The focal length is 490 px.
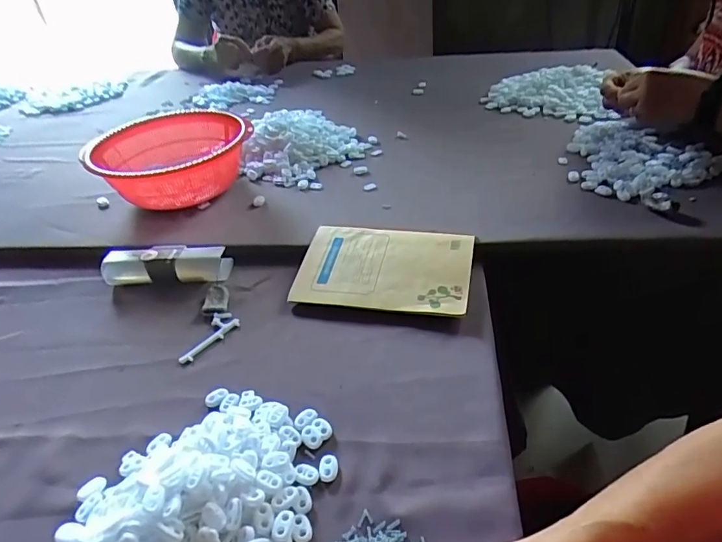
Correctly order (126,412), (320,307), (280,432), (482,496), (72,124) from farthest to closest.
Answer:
(72,124), (320,307), (126,412), (280,432), (482,496)

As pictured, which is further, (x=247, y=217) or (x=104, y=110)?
(x=104, y=110)

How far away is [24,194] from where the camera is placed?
91.6 centimetres

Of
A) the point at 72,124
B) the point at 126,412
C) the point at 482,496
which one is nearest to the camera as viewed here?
the point at 482,496

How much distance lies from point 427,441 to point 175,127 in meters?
0.70

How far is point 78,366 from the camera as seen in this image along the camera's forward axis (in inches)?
22.01

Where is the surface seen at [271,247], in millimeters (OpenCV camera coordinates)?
(-122, -32, 684)

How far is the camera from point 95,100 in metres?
1.33

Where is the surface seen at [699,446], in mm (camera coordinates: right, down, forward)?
(230, 119, 319)

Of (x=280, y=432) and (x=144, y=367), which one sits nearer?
(x=280, y=432)

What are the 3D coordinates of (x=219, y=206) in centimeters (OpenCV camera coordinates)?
(-21.7, -9.9, 76.7)

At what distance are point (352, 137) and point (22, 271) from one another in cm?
57.3

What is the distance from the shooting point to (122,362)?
1.818 ft

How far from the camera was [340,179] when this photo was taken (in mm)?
822

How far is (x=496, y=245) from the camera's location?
24.57 inches

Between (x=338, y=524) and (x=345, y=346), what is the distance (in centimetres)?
19.0

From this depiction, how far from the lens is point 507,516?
0.37 meters

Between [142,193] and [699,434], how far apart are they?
75.5cm

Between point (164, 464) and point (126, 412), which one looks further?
point (126, 412)

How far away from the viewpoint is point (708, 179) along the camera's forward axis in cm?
68.9

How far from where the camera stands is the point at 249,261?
2.211 ft

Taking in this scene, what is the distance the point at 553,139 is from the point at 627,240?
36.4cm

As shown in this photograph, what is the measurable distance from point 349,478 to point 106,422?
0.25m
